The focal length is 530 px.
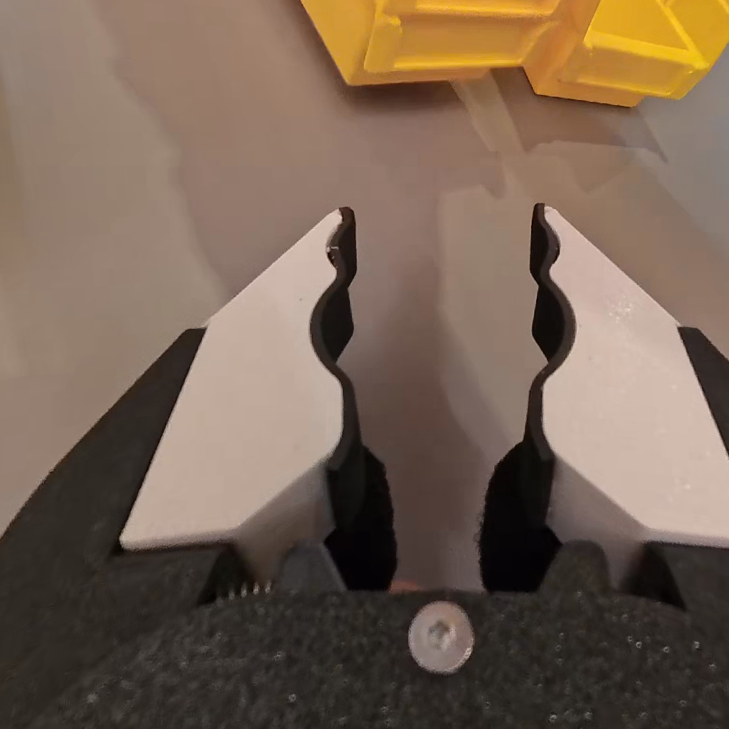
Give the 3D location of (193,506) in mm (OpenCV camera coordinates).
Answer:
(-19, 16, 73)

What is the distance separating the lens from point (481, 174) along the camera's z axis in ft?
0.814

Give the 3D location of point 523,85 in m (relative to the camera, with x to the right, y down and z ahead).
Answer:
(0.098, -0.171, 0.284)

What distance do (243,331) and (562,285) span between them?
0.060 metres

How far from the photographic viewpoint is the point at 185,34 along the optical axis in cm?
23.7

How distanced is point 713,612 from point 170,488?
0.210 ft

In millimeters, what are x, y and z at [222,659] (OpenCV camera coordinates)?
(-11, 25, 57)

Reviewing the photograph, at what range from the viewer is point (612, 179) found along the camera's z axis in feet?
0.888

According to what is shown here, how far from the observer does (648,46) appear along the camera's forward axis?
0.799 feet

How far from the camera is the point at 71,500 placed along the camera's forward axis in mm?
77

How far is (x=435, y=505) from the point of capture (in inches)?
7.34

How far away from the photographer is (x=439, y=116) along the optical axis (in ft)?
0.841

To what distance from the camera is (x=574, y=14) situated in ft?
0.700

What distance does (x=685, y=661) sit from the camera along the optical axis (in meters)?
0.050
